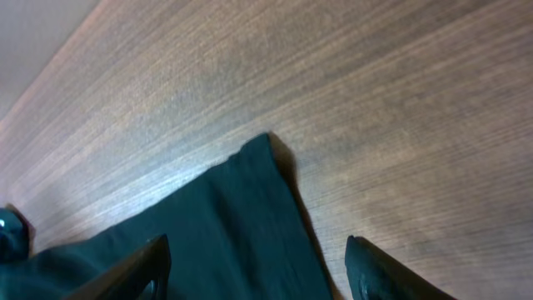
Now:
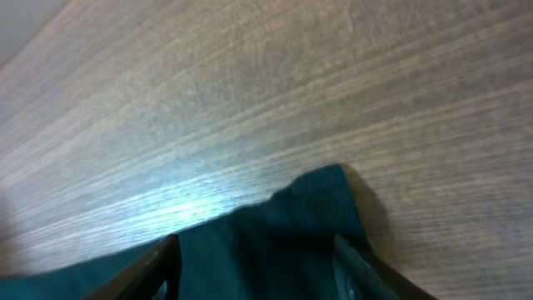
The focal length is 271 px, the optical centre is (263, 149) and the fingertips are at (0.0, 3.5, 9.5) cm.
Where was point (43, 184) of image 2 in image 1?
[73, 181]
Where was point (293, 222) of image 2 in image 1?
[240, 172]
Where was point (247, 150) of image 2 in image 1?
[213, 132]
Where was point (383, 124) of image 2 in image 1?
[287, 105]
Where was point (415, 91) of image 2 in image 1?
[303, 82]
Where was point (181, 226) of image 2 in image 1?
[175, 189]
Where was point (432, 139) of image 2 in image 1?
[312, 110]
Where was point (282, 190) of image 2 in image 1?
[234, 154]
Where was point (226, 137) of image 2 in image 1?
[199, 126]
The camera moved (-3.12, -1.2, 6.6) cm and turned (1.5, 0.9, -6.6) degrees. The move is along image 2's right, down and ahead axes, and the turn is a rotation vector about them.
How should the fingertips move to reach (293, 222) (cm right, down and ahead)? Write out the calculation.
Match in image 1: (240, 172)
Lens distortion: small
Corrected for the turn = (240, 172) rotated by (-1.5, -0.9, 6.6) degrees = (233, 176)
Disparity in x = 233 - 293 = -60 px
Pixels from centre = 233 - 263 = -30 px
Depth = (focal length · move right - pixels from centre · move ahead) / disparity = (271 · (-3.12) - (-30) · 6.6) / (-60) = (-845.52 - (-198)) / (-60) = -647.52 / (-60) = 10.8 cm
Right of the camera = (x - centre x) · depth / focal length = (293 - 263) · 10.8 / 271 = 1.2 cm
Down from the camera = (y - centre y) · depth / focal length = (222 - 149) · 10.8 / 271 = 2.9 cm
From the fingertips = (right, down, depth) - fingertips = (1.2, 2.9, 10.8) - (0.0, 3.5, 9.5) = (1.2, -0.6, 1.3) cm
Would the fingertips close on that exact spot? maybe
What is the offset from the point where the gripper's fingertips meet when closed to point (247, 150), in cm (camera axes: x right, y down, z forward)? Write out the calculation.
Match in image 1: (213, 132)
Lens distortion: small
Corrected for the turn = (213, 132) rotated by (-1.5, -0.9, 6.6) degrees = (211, 133)
Disparity in x = 211 - 247 = -36 px
Pixels from centre = 211 - 263 = -52 px
Depth = (focal length · move right - pixels from centre · move ahead) / disparity = (271 · (-3.12) - (-52) · 6.6) / (-36) = (-845.52 - (-343.2)) / (-36) = -502.32 / (-36) = 14.0 cm
Right of the camera = (x - centre x) · depth / focal length = (247 - 263) · 14.0 / 271 = -0.8 cm
Down from the camera = (y - centre y) · depth / focal length = (150 - 149) · 14.0 / 271 = 0.1 cm
From the fingertips = (right, down, depth) - fingertips = (-0.8, 0.1, 14.0) - (0.0, 3.5, 9.5) = (-0.8, -3.4, 4.5) cm
Would the fingertips close on that exact spot? no
